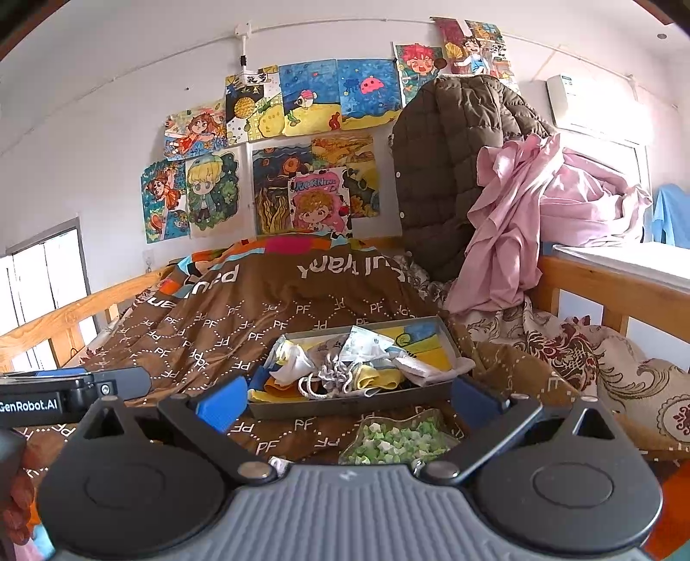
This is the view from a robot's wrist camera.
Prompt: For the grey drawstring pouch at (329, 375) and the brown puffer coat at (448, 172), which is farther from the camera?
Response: The brown puffer coat.

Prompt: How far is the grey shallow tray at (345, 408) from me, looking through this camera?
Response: 46.8 cm.

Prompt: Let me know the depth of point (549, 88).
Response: 114.9 cm.

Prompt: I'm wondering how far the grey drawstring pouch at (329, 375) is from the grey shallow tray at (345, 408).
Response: 5.7 cm.

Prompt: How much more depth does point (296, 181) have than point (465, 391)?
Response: 115.1 cm.

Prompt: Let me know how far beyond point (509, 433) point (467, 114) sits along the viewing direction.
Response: 68.3 cm.

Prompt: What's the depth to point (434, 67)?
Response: 115.8 cm.

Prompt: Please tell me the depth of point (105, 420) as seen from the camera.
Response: 6.5 cm.

